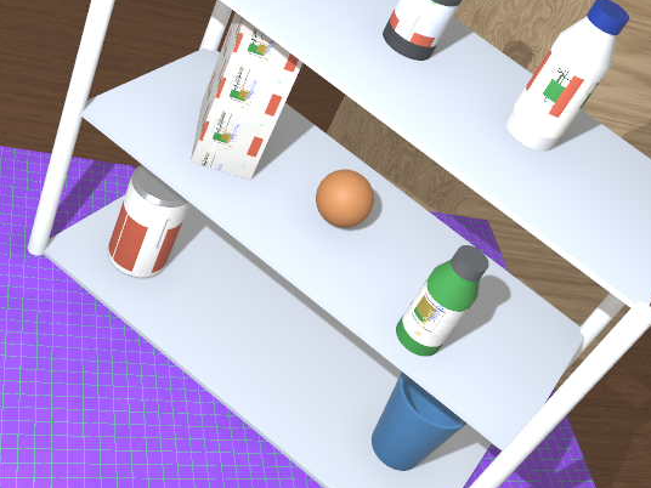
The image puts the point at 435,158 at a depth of 0.725 m.
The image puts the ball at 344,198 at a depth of 0.897 m.
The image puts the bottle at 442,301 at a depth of 0.811 m.
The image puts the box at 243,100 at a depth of 0.869 m.
